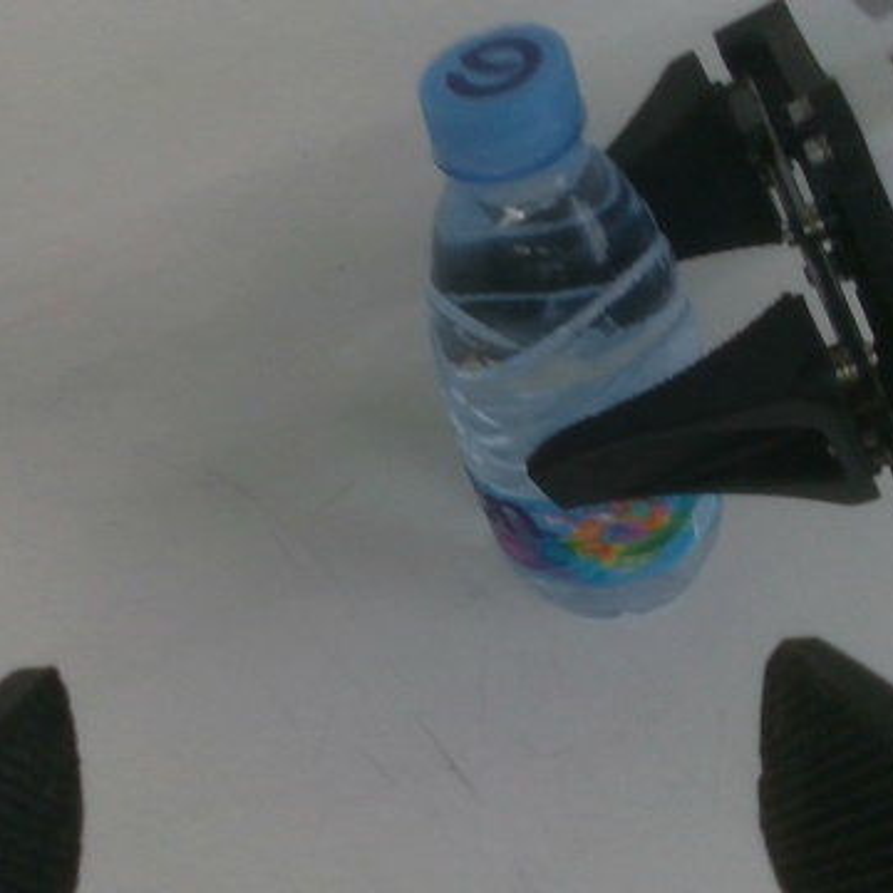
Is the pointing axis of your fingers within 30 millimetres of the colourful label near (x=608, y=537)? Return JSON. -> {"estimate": false}
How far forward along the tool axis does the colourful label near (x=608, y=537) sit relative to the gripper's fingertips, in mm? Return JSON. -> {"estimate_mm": 145}
